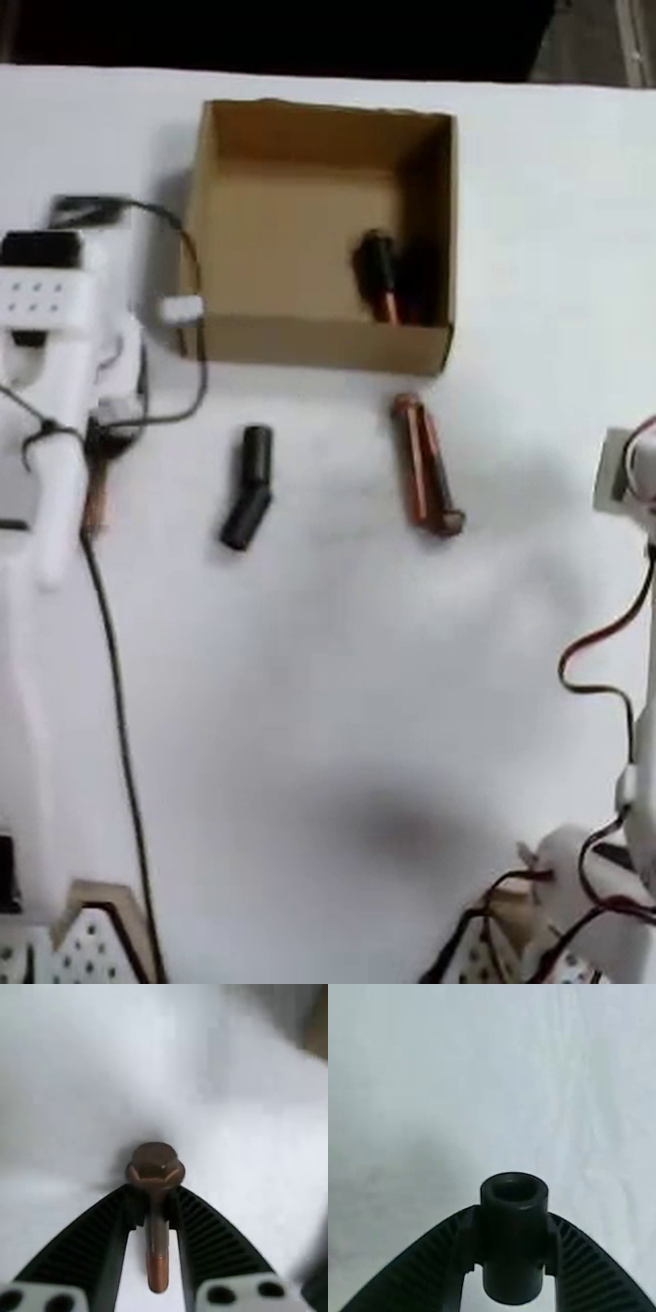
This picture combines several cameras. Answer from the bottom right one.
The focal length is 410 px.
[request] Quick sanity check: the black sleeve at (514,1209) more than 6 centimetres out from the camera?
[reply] Yes.
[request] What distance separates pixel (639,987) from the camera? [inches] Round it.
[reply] Estimated at 7 inches.
